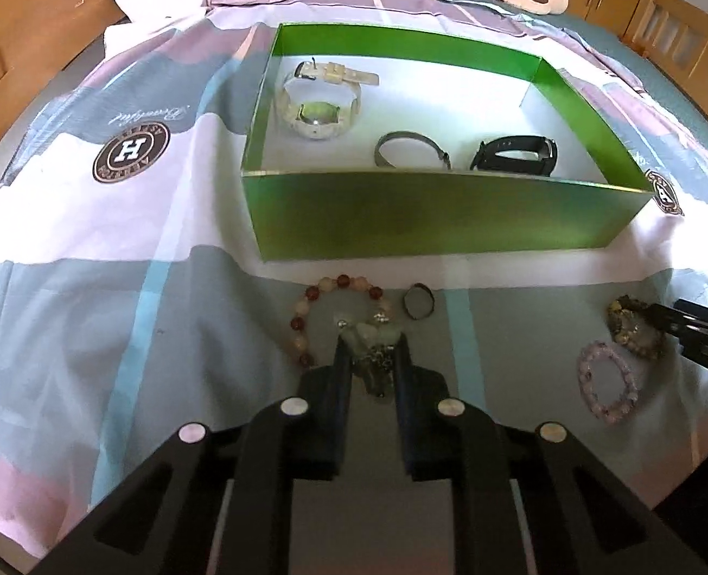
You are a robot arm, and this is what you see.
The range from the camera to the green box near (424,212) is 16.2 cm.
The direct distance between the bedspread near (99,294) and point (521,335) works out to 26.6 cm.
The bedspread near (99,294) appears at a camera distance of 16.9 cm.
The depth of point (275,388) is 15.6 cm.
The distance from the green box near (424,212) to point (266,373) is 11.2 cm.
